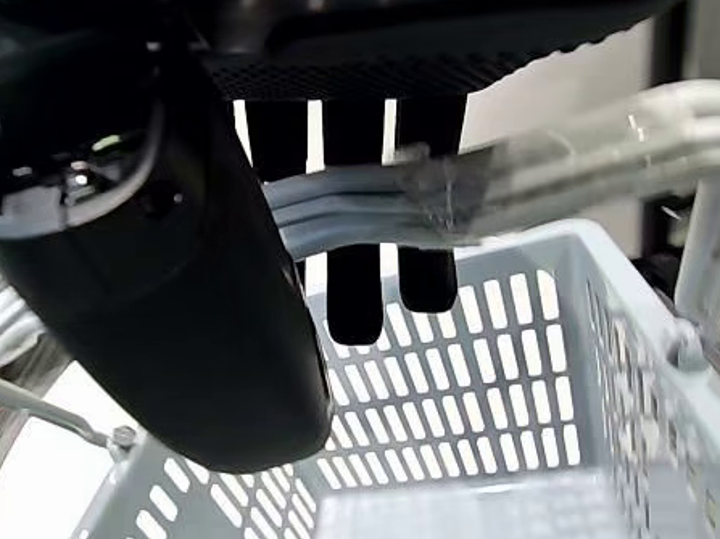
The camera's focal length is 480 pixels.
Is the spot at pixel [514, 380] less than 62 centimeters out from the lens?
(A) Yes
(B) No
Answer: (A) Yes
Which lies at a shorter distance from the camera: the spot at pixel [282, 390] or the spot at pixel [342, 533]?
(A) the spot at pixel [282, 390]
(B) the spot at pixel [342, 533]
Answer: (A) the spot at pixel [282, 390]
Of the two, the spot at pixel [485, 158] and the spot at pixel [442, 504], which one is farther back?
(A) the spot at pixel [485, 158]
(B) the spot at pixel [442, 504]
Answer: (B) the spot at pixel [442, 504]
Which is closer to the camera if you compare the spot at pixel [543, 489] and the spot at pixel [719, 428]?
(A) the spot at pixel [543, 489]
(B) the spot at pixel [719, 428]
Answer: (B) the spot at pixel [719, 428]
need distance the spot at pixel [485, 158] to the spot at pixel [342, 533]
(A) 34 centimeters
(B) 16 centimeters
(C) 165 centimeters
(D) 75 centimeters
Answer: (A) 34 centimeters
